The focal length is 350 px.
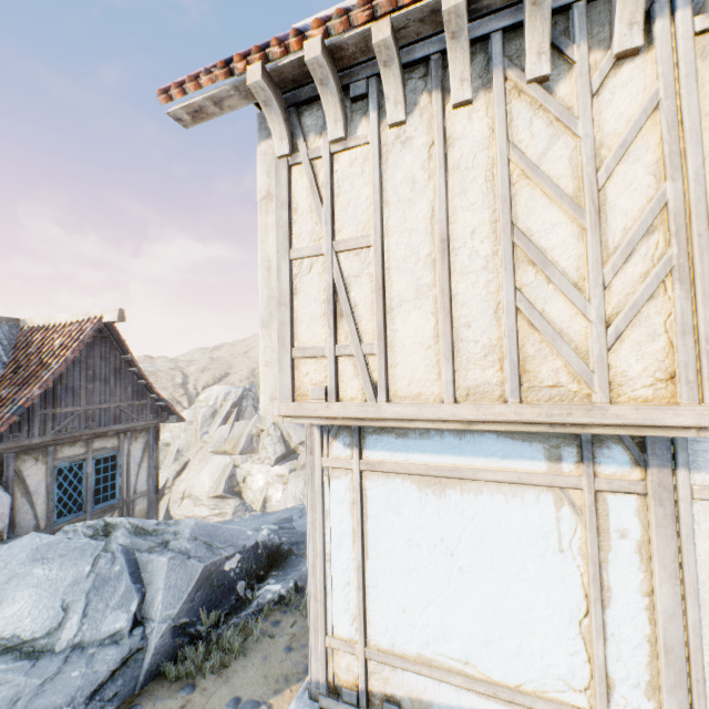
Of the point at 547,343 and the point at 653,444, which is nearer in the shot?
the point at 547,343

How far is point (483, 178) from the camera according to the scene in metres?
2.66

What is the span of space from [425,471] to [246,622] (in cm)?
513

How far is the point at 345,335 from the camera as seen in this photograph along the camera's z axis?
3.05m

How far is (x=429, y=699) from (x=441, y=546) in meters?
1.40

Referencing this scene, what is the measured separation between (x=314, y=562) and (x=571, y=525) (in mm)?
2474

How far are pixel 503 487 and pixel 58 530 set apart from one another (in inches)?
389

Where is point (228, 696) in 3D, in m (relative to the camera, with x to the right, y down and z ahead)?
(-1.73, 4.69, 4.87)

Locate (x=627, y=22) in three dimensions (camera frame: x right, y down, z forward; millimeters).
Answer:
(1730, -2102, 2246)

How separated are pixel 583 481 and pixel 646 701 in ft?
5.33

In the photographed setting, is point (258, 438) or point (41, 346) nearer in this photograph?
point (41, 346)

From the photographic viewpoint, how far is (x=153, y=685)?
5.07 metres

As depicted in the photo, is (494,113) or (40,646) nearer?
(494,113)

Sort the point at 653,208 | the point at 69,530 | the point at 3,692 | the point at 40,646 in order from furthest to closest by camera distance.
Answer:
the point at 69,530 > the point at 40,646 > the point at 3,692 > the point at 653,208

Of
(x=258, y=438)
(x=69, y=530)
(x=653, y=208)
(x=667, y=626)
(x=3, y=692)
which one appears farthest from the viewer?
(x=258, y=438)

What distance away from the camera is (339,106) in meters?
2.98

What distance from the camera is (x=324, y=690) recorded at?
3598mm

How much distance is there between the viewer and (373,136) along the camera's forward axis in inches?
117

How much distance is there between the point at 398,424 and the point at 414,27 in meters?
3.02

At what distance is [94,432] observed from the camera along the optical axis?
8.75 meters

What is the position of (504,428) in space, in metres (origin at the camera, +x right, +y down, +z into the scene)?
(1.10, 0.54, 2.59)

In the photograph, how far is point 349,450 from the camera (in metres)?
3.63

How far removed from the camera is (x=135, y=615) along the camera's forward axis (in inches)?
215
